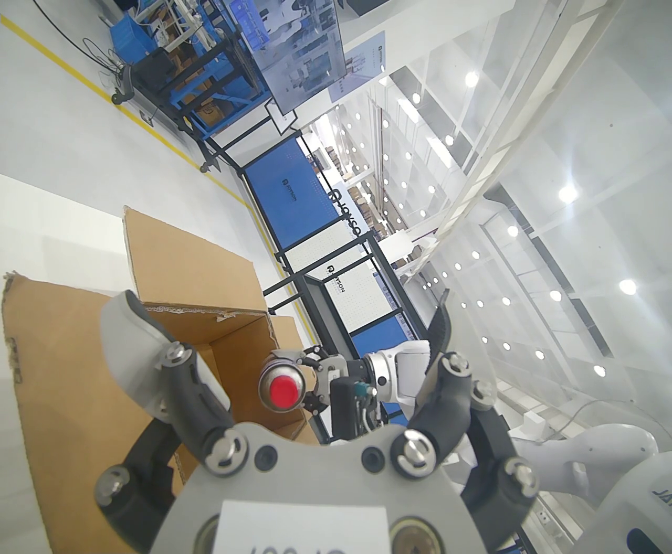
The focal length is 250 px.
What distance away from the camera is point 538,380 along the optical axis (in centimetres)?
535.4

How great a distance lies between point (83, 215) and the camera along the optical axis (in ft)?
1.35

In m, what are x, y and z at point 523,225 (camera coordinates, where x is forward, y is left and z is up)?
(4.566, -3.810, 1.047)

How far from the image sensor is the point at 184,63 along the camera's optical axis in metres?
2.14

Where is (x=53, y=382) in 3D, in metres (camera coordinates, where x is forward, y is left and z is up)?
(0.142, 0.165, -0.062)

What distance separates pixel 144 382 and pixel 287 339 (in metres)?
0.51

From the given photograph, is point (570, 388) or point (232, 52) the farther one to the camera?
point (570, 388)

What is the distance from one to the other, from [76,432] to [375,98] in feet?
19.05

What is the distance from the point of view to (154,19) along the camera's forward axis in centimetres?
206.2

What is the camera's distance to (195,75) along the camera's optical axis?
2.40 meters

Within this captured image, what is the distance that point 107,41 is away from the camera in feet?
6.30

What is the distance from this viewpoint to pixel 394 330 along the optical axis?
299.5cm

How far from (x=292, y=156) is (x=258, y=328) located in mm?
3553

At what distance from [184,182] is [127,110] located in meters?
0.63

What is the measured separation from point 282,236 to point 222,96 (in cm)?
171.0

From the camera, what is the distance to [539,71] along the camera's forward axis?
299.5 cm

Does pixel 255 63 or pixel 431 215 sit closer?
pixel 255 63

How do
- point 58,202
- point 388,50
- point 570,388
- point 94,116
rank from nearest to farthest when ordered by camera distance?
point 58,202 < point 94,116 < point 388,50 < point 570,388

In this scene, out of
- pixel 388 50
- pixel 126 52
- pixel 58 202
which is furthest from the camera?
pixel 388 50

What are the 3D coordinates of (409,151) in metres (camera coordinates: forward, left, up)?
(5.251, -1.882, 2.763)

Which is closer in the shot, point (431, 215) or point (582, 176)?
point (582, 176)

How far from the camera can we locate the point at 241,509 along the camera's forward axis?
51 millimetres

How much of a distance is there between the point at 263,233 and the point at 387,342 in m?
2.13
